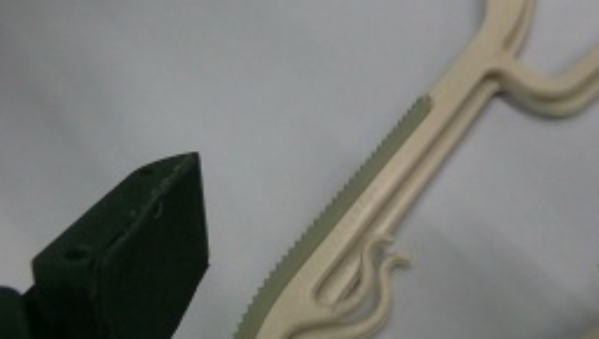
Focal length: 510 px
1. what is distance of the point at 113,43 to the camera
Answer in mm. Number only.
201
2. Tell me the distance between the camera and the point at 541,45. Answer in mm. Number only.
158
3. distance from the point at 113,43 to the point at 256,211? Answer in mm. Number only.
97
